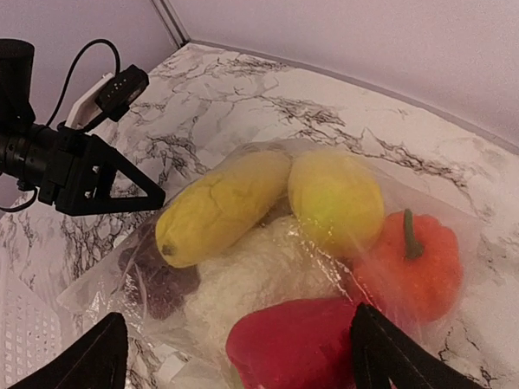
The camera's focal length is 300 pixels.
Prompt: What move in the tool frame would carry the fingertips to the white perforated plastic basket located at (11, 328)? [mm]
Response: left 191 / down 107 / forward 48

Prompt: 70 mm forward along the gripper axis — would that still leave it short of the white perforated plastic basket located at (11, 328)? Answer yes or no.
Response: No

